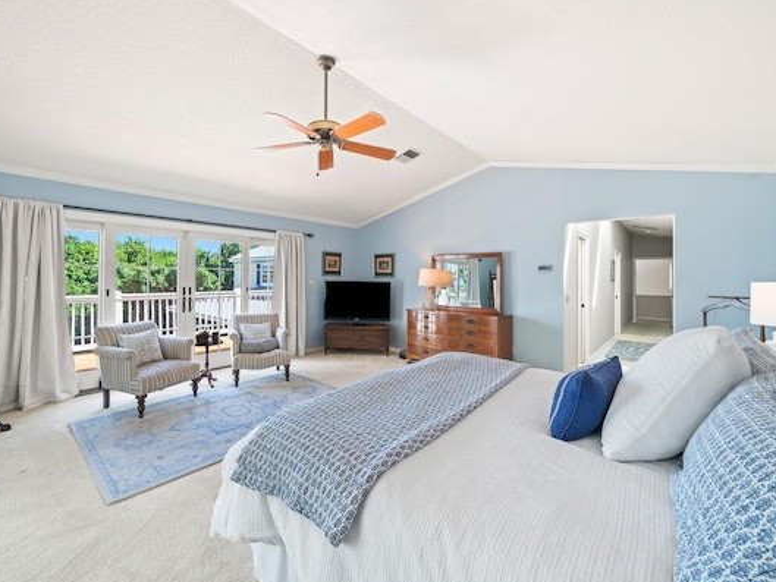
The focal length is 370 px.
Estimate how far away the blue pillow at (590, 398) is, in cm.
134.0
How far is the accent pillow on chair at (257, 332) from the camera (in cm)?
442.6
